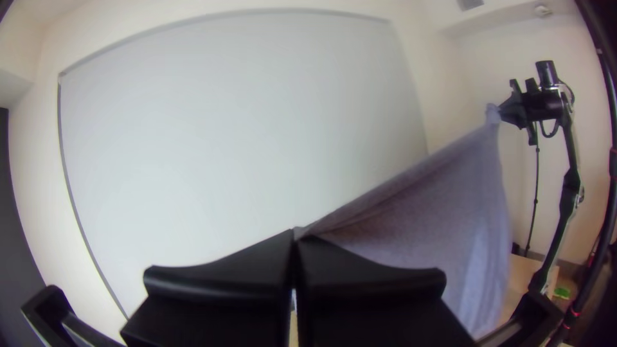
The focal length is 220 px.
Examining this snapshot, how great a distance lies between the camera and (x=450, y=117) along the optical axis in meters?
1.031

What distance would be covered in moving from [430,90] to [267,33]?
981 mm

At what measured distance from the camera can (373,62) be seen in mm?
968

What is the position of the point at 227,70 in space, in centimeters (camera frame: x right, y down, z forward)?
(-25.7, -42.4, 77.6)

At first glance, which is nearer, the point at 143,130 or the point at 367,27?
the point at 143,130

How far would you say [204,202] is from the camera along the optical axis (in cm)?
79.7

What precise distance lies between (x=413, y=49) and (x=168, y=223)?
1.577 meters

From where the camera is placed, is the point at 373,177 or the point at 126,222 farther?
the point at 373,177

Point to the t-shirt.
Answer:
(444, 213)

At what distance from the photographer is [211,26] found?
730 millimetres

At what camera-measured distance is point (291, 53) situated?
0.844 meters

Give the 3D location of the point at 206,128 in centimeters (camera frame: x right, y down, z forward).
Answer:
(-32.4, -18.6, 77.5)

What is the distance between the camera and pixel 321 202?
3.068ft

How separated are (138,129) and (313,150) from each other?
2.369 feet

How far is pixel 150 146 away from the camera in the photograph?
717 millimetres

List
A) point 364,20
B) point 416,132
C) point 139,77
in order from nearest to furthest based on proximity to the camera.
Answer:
point 139,77, point 364,20, point 416,132

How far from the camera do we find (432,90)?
106.4 centimetres

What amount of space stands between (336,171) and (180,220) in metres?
0.678
